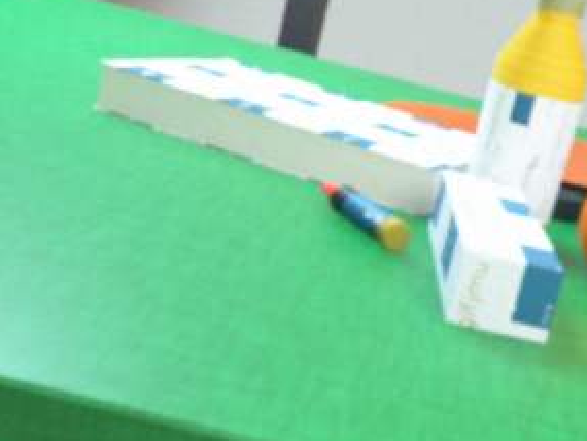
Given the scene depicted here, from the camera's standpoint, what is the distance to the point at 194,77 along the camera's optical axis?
0.854 m

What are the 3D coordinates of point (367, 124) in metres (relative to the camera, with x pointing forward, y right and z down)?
(0.832, 0.051, -0.066)

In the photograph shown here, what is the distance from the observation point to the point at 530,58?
2.303ft

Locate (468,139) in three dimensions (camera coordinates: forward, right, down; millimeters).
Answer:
(875, 127, -59)

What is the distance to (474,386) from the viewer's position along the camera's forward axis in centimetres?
47.9

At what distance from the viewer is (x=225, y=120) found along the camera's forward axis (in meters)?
0.795

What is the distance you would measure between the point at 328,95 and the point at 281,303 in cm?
41.2

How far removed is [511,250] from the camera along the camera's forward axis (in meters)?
0.557

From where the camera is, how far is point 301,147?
2.536ft

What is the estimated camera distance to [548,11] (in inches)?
27.82

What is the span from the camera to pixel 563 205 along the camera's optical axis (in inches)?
32.28
